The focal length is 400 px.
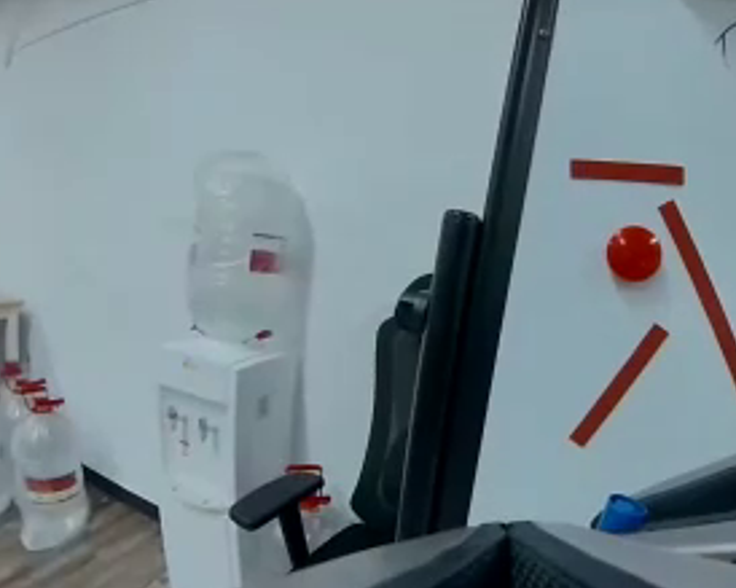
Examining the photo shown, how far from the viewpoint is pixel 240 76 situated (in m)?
1.378

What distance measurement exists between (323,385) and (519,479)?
1.033 meters

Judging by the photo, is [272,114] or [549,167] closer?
[549,167]

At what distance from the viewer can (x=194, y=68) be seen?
4.863 ft

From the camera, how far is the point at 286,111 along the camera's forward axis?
4.218ft

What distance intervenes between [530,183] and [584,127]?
44mm

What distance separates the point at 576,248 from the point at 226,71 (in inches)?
61.60

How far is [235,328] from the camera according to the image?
1129 millimetres

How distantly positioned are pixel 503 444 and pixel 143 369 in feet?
5.407

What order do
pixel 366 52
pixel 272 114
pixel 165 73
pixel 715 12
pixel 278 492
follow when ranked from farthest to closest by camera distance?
1. pixel 165 73
2. pixel 272 114
3. pixel 366 52
4. pixel 278 492
5. pixel 715 12

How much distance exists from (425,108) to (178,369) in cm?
95.5

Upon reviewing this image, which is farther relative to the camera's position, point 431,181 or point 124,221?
point 124,221

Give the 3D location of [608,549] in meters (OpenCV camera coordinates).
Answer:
(0.054, 0.062, 0.074)

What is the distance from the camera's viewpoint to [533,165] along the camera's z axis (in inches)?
7.99

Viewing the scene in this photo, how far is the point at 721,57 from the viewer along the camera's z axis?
0.523 ft

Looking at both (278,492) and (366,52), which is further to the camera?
(366,52)

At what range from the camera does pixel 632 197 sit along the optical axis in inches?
7.17

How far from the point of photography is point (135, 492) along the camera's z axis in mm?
1625

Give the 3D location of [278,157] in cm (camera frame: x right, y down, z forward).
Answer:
(-28.9, -42.2, 128.7)

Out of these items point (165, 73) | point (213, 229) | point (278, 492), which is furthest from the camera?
point (165, 73)

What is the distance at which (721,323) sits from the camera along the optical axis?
0.162 m

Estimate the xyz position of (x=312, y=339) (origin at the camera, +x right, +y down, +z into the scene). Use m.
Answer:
(-0.162, 0.132, 1.217)

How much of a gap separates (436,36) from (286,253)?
2.496 ft
